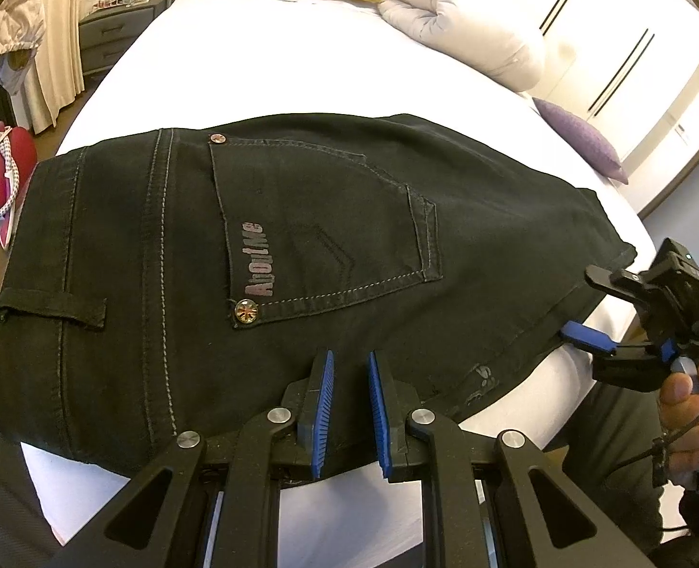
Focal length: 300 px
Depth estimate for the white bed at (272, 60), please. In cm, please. about 35.9 centimetres
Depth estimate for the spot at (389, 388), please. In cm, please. about 9.6 centimetres
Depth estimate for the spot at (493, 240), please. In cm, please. about 19.7 centimetres
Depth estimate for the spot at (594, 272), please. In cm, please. about 18.0 centimetres
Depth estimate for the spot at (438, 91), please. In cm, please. about 48.9 centimetres
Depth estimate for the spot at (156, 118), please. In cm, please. about 21.8 centimetres
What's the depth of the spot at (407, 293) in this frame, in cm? about 15.7 centimetres
